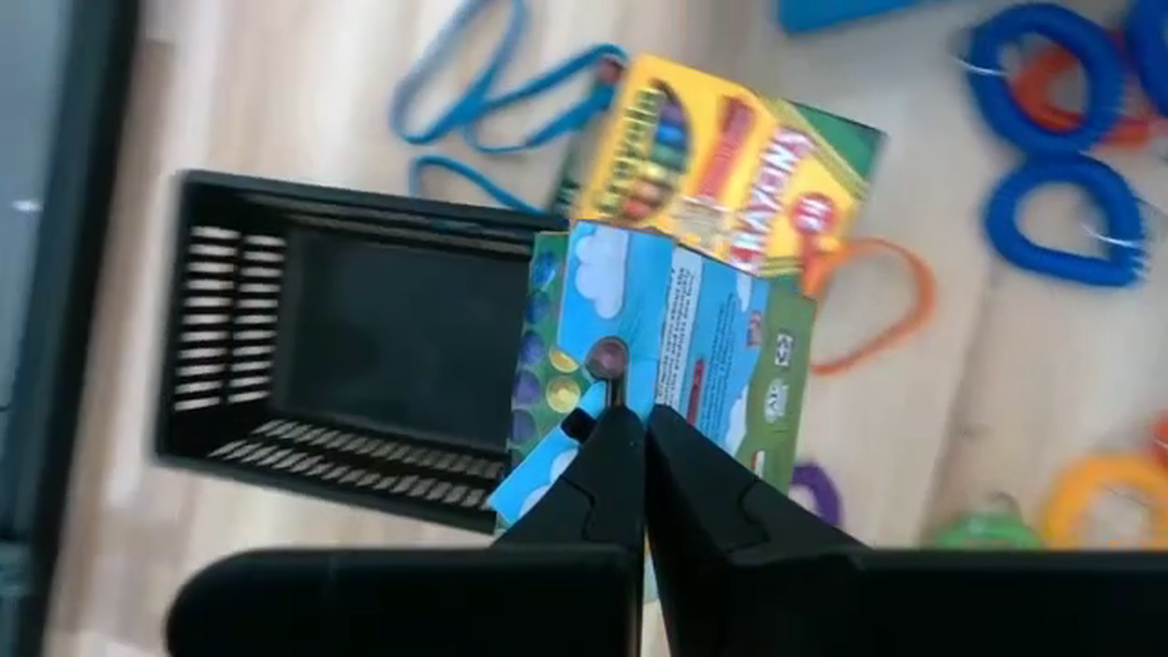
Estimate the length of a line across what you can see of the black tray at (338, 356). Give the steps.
True size ≈ 11.2 cm
Edge pixels: (327, 499), (372, 194)
Size in the image = √((372 − 327)² + (499 − 194)²) = 308 px
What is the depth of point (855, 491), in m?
0.24
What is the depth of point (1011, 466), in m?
0.23
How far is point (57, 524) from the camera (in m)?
0.29
